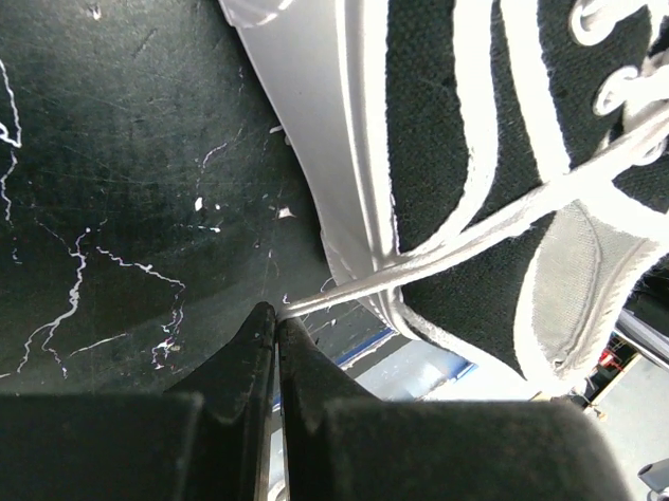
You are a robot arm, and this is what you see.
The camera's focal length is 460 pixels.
Estimate the depth separation of the surface at 398,339 relative to the surface at 451,246. I need it in inches. A rough figure will do. Write numbers in words.

Ten inches.

Which is farther away in this picture, the surface at 384,389 or the surface at 150,39?

The surface at 384,389.

how far away is the surface at 451,246 from the surface at 384,389
I need it in inches. A rough figure will do. Write numbers in words.

Sixteen inches.

What's the camera's distance to the surface at 132,382? I need it in inches. A rough figure will do. Write numbers in words.

Six inches.

Give the depth of the surface at 408,301 relative to the camera. I need it in inches. A rough figure will do. Write numbers in words.

Five inches.

Report the depth value at the surface at 544,170. I need it in inches. A rough figure will do. Write numbers in words.

Four inches.

What is the true 3D distance from the surface at 132,382 to the surface at 408,301? I need it in inches. A rough figure will do. Write numbers in words.

Four inches.

